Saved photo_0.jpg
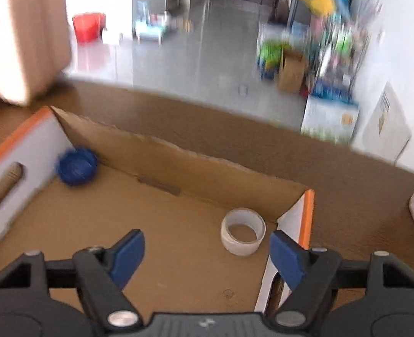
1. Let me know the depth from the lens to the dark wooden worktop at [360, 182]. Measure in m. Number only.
0.378
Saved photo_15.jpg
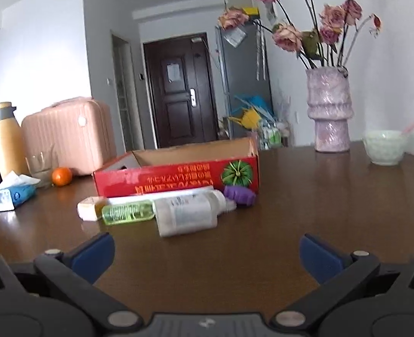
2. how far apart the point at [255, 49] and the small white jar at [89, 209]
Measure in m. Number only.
3.066
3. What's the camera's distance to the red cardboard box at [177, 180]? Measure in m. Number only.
0.524
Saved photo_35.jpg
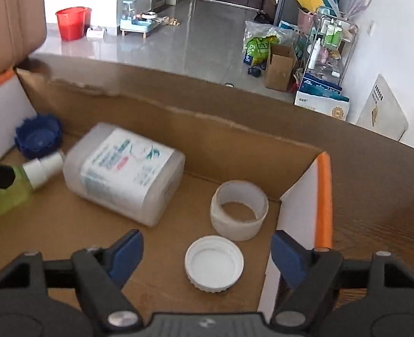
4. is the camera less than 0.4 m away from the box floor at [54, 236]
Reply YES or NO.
YES
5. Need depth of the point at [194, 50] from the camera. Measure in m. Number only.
2.390
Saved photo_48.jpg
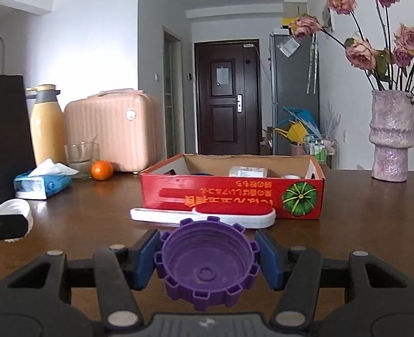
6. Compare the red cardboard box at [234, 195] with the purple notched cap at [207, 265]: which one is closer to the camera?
purple notched cap
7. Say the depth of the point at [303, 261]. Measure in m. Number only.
0.087
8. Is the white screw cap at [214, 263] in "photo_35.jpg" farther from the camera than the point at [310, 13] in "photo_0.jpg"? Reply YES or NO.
NO
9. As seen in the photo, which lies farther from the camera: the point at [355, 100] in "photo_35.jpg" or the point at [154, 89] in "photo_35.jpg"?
point at [355, 100] in "photo_35.jpg"
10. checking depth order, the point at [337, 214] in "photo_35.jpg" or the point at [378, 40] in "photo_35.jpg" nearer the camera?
point at [337, 214] in "photo_35.jpg"
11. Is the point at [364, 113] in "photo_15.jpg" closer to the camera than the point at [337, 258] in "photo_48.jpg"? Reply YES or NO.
NO
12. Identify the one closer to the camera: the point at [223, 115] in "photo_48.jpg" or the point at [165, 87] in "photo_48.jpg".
point at [165, 87] in "photo_48.jpg"
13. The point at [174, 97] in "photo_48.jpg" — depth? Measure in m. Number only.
4.323
